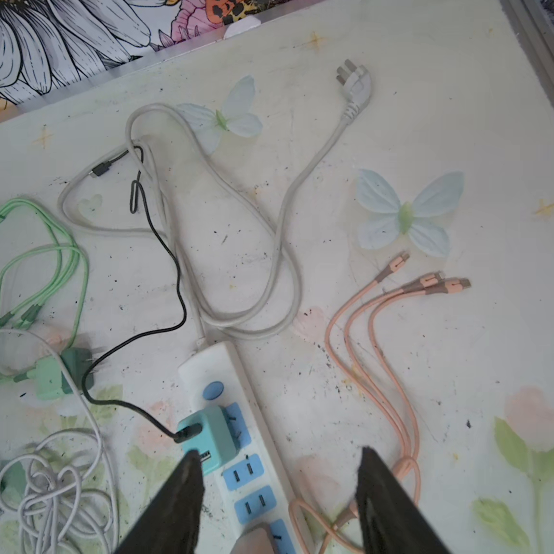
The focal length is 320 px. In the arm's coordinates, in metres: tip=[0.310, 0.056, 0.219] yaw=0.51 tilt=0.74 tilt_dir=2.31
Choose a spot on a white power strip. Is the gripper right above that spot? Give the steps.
White power strip: pixel (251, 480)
Where the gripper would land: (322, 400)
Gap right in the image ~ -0.057 m
Gap up in the image ~ -0.056 m
Image right, in the arm's axes = (cos(yaw), sin(yaw)) = (cos(0.51), sin(0.51)) = (0.873, 0.488)
Image up, in the arm's axes = (-sin(yaw), cos(yaw)) = (-0.488, 0.873)
Move = gap right * image right + gap up * image up = -0.057 * (0.873, 0.488) + (-0.056) * (-0.488, 0.873) = (-0.022, -0.077) m
New position = tip + move = (0.310, 0.056) + (-0.022, -0.077) = (0.288, -0.021) m
Distance to move = sqrt((-0.022)**2 + (-0.077)**2) = 0.080 m
Lined up (within 0.02 m)? 0.080 >= 0.02, so no
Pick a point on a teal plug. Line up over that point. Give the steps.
Teal plug: pixel (216, 446)
Where the gripper would land: (322, 400)
Gap right in the image ~ -0.072 m
Gap up in the image ~ -0.025 m
Image right, in the arm's axes = (cos(yaw), sin(yaw)) = (cos(0.51), sin(0.51)) = (0.873, 0.488)
Image up, in the arm's axes = (-sin(yaw), cos(yaw)) = (-0.488, 0.873)
Move = gap right * image right + gap up * image up = -0.072 * (0.873, 0.488) + (-0.025) * (-0.488, 0.873) = (-0.051, -0.057) m
New position = tip + move = (0.310, 0.056) + (-0.051, -0.057) = (0.259, -0.001) m
Distance to move = sqrt((-0.051)**2 + (-0.057)**2) = 0.076 m
Lined up before the move (within 0.02 m)? 0.076 >= 0.02, so no
